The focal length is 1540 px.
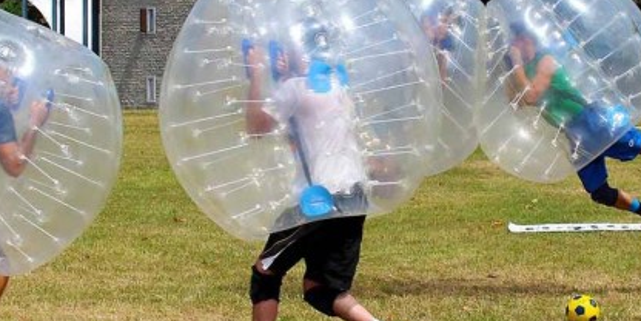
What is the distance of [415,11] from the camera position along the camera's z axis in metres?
10.5

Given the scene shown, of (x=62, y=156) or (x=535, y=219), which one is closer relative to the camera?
(x=62, y=156)

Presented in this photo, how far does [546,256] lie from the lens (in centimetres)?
1245

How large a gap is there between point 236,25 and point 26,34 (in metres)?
1.17

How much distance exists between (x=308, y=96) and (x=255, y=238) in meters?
0.82

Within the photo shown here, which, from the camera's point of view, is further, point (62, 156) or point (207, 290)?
point (207, 290)

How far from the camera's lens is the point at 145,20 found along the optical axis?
60513 mm

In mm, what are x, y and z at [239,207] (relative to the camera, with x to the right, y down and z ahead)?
(-400, 232, 7612)

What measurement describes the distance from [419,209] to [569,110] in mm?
6697

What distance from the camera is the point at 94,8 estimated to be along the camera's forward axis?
65.2 m

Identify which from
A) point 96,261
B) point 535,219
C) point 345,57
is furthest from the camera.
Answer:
point 535,219

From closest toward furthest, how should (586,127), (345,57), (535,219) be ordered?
(345,57) → (586,127) → (535,219)

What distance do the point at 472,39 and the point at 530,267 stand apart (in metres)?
2.38

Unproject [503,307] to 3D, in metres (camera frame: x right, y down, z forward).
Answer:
(1.18, 0.95, 10.01)

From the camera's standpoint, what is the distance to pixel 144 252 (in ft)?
42.8

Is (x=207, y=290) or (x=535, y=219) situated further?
(x=535, y=219)

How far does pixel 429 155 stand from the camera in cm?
788

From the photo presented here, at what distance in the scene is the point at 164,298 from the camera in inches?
415

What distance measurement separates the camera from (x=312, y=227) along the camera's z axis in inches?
300

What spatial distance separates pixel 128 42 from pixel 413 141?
54296mm

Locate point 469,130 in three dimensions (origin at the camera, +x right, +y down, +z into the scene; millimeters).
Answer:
(988, -200, 10278)

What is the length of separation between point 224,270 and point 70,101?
4256 millimetres

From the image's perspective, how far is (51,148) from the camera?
7756mm
